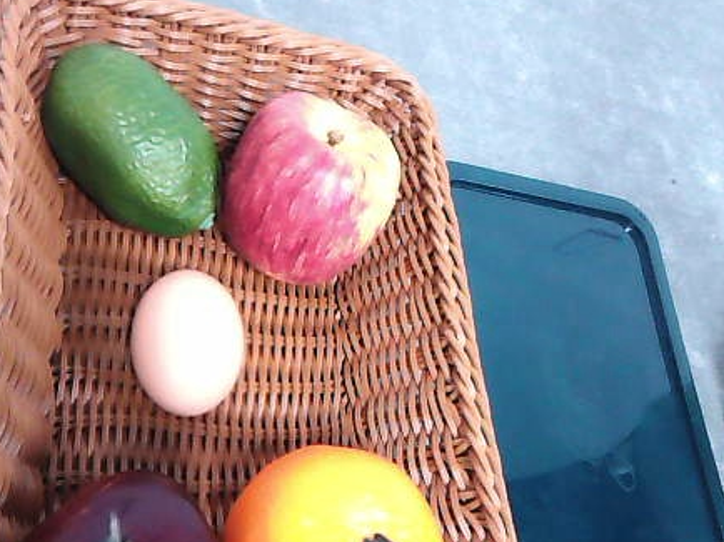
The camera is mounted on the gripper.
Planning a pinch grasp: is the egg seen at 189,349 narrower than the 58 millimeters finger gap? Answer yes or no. yes
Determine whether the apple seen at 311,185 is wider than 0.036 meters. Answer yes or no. yes
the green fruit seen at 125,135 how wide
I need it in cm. 5.5
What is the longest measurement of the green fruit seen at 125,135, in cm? 8.4
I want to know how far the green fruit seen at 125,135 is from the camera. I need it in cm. 28.9
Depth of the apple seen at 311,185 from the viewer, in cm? 29.1
